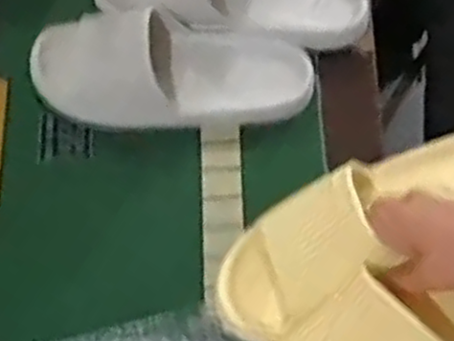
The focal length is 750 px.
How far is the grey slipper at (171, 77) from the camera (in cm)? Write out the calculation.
Edges: (29, 73), (311, 62)
Actual span parallel to the image plane ~ 27.4 cm
Apparent span = sqrt((311 - 29)**2 + (73 - 62)**2) = 282 px
Depth = focal length * actual span / apparent span = 750 * 27.4 / 282 = 72.9 cm
